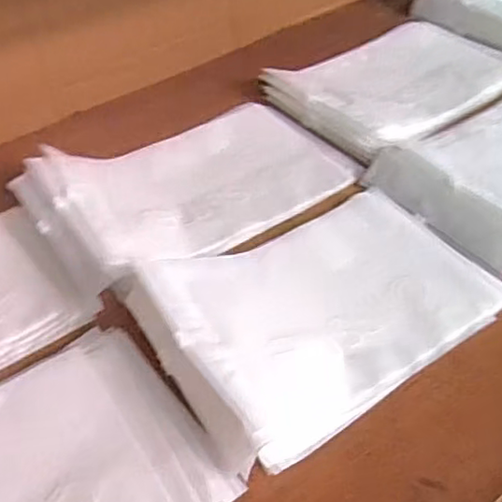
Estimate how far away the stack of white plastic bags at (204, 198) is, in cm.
57.7
